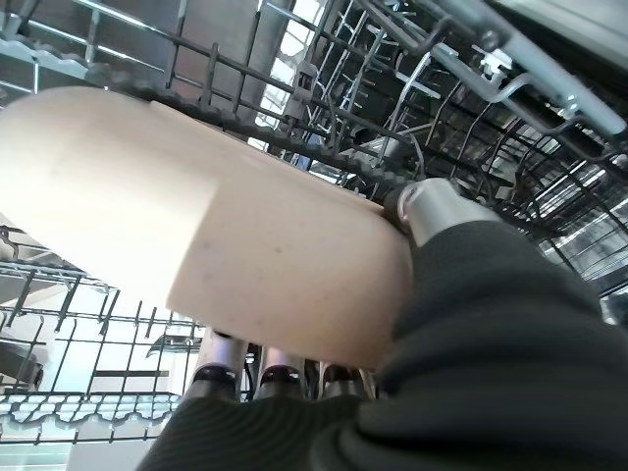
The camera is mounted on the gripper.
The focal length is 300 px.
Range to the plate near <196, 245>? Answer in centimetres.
Looks like 8 centimetres.
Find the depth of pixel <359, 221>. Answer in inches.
Roughly 4 inches from the viewpoint.
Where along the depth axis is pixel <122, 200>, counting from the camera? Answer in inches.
I'd say 3 inches.
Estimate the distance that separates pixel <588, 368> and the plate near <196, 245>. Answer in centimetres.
The distance is about 8 centimetres.
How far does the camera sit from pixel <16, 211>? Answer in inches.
Maybe 3 inches.
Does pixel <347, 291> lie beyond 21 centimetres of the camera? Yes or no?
No.
